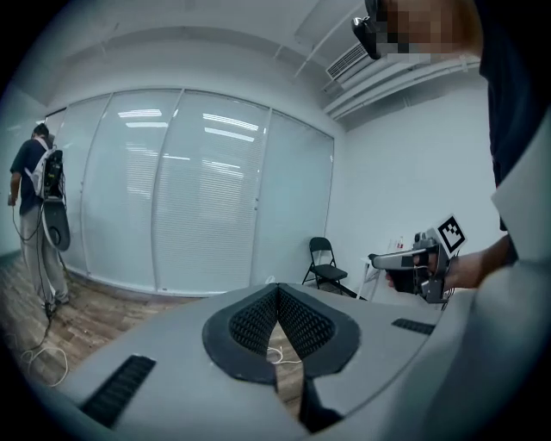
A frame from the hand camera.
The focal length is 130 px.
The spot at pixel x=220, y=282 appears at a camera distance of 1.41 meters.
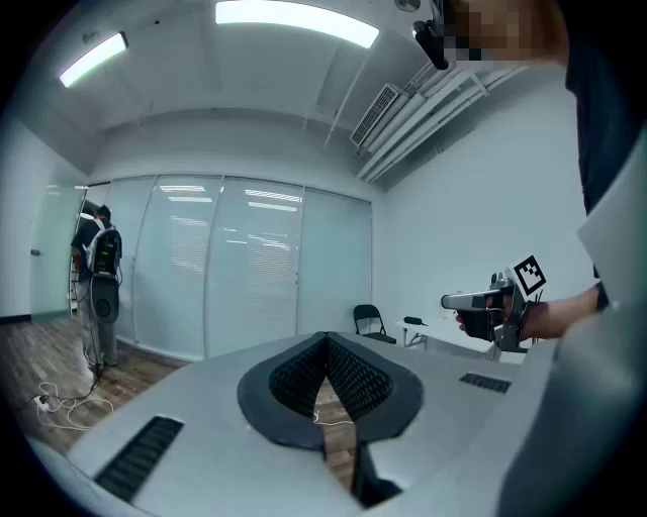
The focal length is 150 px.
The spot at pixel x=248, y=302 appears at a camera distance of 1.69 meters.
